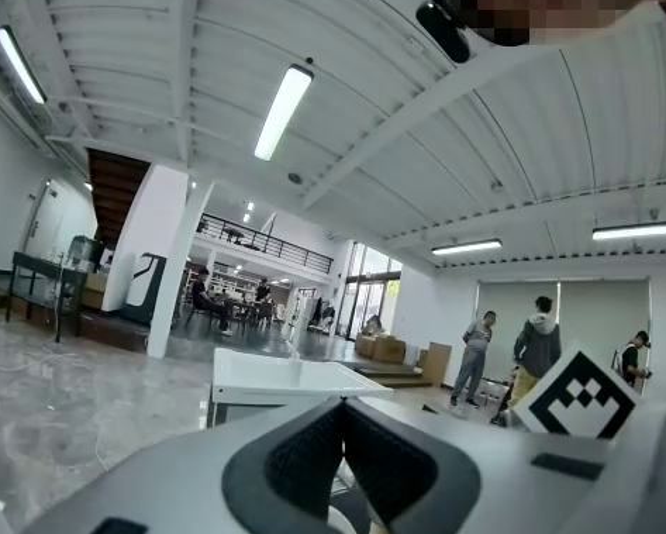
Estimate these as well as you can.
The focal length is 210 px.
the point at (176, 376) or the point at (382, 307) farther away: the point at (382, 307)
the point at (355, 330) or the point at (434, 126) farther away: the point at (355, 330)
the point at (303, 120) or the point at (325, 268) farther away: the point at (325, 268)
